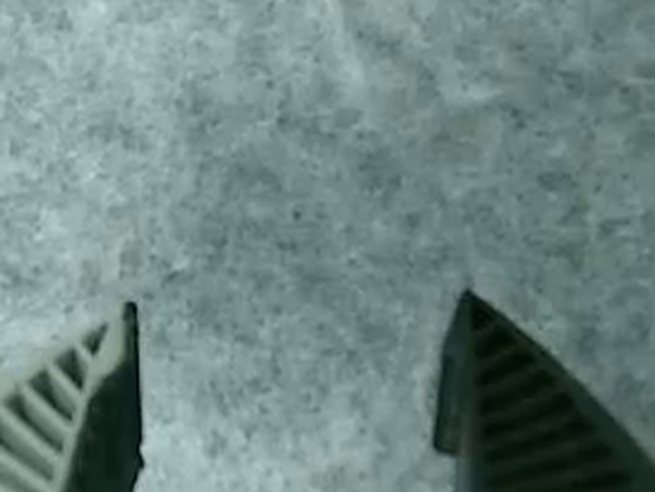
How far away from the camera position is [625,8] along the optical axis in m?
0.131

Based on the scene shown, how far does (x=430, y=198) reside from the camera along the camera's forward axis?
0.133 m

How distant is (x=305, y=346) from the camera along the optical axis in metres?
0.135

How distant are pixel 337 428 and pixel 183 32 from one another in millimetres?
52

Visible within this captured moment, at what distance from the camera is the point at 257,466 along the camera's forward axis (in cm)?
13.6

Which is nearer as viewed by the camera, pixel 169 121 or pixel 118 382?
pixel 118 382

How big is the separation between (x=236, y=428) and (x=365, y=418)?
1.6 centimetres

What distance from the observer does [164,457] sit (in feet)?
0.446

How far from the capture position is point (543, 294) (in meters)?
0.134

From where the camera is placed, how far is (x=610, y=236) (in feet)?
0.439

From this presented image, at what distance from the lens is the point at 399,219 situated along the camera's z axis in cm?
13.3

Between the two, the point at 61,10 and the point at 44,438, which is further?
the point at 61,10

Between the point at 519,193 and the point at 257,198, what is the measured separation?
3.2cm

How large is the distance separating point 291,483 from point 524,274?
39 mm

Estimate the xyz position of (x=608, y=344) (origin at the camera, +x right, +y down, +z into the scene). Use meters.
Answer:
(0.034, 0.012, 0.135)

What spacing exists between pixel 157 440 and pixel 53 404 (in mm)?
30

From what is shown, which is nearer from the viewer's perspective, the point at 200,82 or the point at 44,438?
the point at 44,438

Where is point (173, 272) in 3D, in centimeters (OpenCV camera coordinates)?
(-1.9, 0.3, 13.3)

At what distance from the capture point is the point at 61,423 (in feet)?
0.335

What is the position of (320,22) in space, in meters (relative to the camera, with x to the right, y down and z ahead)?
(-0.001, -0.027, 0.130)
